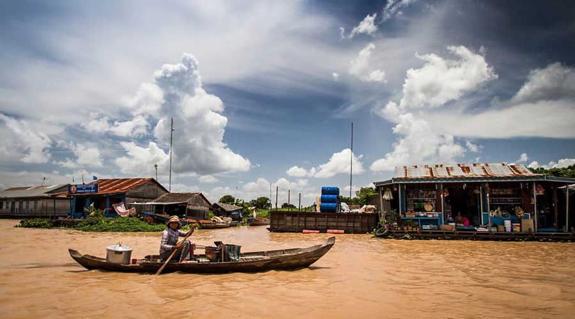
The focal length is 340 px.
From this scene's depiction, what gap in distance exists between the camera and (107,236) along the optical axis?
1923 cm

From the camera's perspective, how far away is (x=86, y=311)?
5.22 metres

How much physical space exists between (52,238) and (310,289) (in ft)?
53.0

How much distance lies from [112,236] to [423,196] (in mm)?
17487

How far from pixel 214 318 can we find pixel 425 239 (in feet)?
45.9

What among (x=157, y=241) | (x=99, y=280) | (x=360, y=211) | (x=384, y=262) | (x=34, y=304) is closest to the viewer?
(x=34, y=304)

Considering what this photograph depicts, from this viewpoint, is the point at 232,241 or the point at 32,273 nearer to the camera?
the point at 32,273

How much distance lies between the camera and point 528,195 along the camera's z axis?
52.6 feet

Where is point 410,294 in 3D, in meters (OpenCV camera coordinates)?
(2.25, 2.47, 6.13)

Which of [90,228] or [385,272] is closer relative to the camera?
[385,272]

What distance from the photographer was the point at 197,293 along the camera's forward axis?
6293 millimetres

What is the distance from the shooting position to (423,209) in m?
17.6

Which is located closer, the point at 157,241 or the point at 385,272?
the point at 385,272

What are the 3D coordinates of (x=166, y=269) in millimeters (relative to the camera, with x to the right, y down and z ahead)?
(-2841, 2586, 7867)

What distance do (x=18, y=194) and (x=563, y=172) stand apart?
54.9 metres

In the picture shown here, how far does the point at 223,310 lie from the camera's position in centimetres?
521

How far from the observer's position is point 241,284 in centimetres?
692

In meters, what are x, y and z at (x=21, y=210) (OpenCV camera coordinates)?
(-30.34, 5.86, 38.22)

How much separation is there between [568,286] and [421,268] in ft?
9.96

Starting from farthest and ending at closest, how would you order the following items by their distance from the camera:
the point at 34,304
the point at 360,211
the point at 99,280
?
1. the point at 360,211
2. the point at 99,280
3. the point at 34,304

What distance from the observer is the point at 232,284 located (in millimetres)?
6926

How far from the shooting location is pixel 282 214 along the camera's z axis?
2217 centimetres

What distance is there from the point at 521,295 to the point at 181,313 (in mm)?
5753
